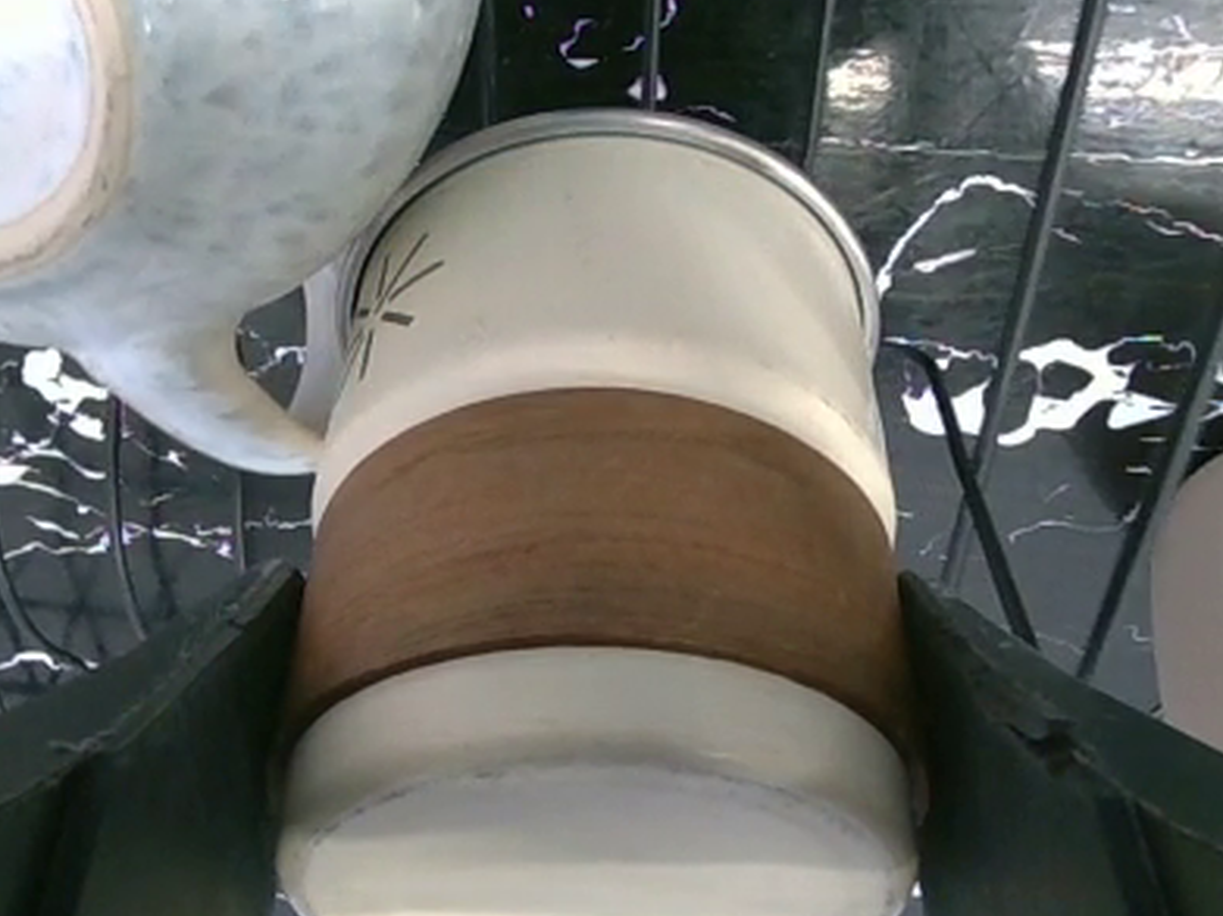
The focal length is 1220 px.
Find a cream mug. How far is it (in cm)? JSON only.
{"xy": [598, 770], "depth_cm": 10.1}
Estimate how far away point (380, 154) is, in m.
0.129
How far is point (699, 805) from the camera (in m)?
0.105
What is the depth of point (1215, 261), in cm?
22.8
